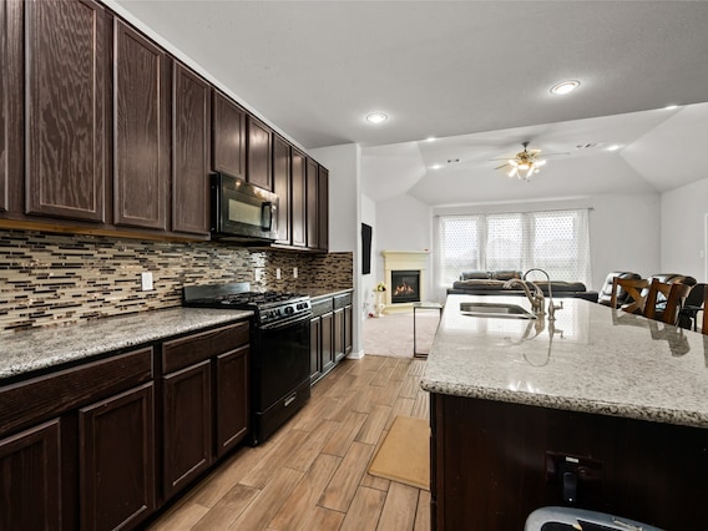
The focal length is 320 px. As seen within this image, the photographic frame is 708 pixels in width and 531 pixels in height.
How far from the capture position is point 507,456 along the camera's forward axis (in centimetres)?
89

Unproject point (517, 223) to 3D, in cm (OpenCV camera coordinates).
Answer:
(404, -104, 828)

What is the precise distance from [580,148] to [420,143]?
3015 mm

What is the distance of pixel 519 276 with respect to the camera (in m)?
7.55

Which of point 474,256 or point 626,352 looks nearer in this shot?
point 626,352

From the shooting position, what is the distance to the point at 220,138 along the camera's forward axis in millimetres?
2148

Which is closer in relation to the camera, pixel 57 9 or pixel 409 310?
pixel 57 9

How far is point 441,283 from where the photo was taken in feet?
28.3

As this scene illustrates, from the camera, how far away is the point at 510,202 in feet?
27.1

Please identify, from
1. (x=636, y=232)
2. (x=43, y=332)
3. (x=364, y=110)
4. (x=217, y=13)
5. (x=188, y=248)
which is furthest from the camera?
(x=636, y=232)

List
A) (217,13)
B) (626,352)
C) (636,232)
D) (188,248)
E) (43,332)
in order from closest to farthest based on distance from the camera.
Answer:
(626,352)
(43,332)
(217,13)
(188,248)
(636,232)

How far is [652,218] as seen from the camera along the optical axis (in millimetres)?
7558

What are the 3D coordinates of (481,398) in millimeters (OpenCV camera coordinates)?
(310, 325, 812)

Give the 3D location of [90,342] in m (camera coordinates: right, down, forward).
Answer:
(-1.02, 0.30, 1.20)

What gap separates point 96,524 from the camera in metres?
1.14

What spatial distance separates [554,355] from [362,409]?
1.85 meters

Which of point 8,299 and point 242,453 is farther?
point 242,453

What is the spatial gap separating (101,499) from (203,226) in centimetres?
142

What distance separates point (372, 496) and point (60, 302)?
1845 mm

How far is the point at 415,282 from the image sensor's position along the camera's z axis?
8375mm

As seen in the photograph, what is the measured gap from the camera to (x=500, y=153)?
5910 millimetres

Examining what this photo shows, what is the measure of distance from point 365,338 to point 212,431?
3.61 metres

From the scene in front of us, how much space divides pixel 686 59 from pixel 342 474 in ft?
11.9
